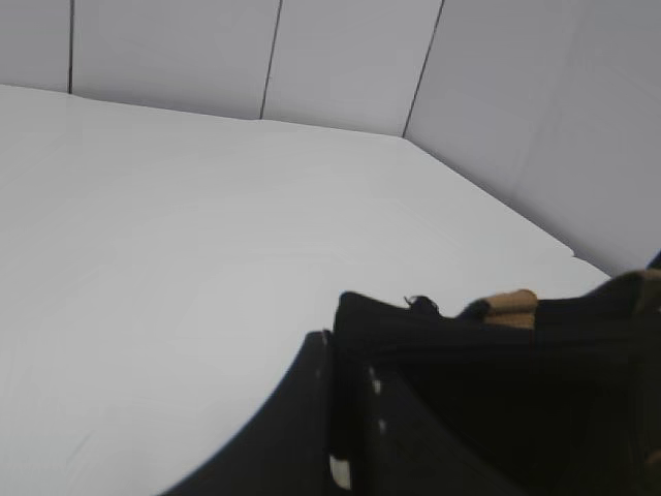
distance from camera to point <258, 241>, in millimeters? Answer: 505 mm
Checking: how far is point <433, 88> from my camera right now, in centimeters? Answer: 97.2 cm
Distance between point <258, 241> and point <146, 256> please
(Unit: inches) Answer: 4.5 in
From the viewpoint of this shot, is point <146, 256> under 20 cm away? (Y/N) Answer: N
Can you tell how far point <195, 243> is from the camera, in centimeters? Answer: 46.9 cm
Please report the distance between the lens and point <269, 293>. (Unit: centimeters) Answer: 42.5 cm
